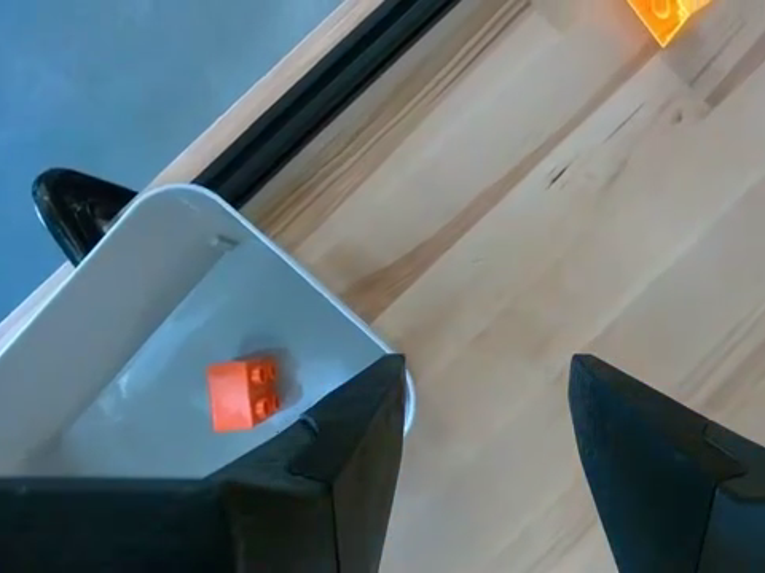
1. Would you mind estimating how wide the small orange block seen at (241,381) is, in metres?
0.031 metres.
